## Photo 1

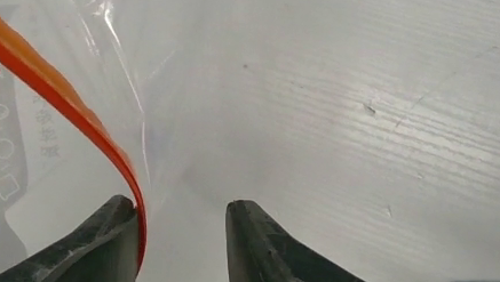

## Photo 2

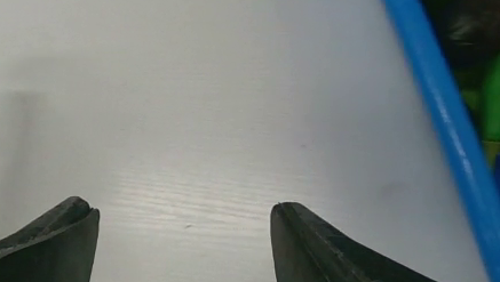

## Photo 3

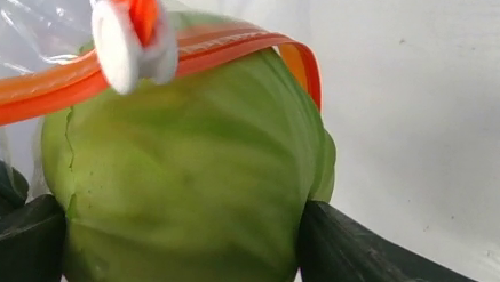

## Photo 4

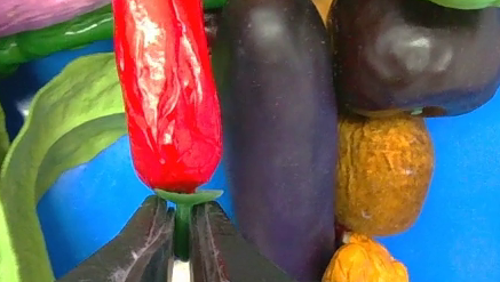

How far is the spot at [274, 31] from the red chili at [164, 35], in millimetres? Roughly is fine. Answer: About 49 millimeters
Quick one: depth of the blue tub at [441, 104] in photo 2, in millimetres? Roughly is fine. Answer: About 280 millimeters
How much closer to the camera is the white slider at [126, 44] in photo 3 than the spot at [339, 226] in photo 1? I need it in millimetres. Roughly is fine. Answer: 223 millimeters
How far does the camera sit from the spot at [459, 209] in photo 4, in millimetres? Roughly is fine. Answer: About 213 millimeters
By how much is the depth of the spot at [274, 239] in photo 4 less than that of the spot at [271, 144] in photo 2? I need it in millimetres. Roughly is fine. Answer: 218 millimeters
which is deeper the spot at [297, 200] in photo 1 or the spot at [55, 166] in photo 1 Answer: The spot at [55, 166] in photo 1
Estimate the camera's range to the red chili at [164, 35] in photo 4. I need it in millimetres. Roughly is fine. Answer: About 121 millimeters
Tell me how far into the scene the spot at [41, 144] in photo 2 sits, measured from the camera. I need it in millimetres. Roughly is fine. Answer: About 444 millimeters
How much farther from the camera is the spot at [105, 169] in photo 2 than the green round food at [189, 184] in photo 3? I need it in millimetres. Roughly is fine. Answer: 320 millimeters
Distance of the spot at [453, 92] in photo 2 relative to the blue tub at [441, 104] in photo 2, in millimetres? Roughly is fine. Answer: About 9 millimeters
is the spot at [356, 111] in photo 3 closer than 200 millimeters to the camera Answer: No
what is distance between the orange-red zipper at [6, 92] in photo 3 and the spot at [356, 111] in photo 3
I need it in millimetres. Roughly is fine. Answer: About 264 millimeters
